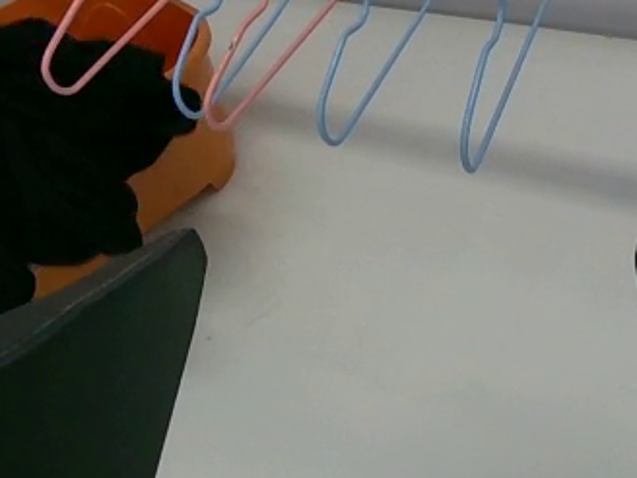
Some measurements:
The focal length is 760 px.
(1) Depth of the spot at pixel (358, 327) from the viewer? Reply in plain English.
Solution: Roughly 65.9 centimeters from the viewpoint.
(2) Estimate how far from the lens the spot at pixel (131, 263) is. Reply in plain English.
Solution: Approximately 12.9 centimeters.
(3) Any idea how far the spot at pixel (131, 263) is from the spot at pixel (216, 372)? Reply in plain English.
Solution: About 55.1 centimeters.
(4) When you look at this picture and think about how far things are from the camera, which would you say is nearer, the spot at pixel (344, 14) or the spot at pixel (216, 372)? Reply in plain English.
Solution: The spot at pixel (216, 372) sits closer.
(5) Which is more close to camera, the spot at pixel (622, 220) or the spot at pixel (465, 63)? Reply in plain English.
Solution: The spot at pixel (622, 220) sits closer.
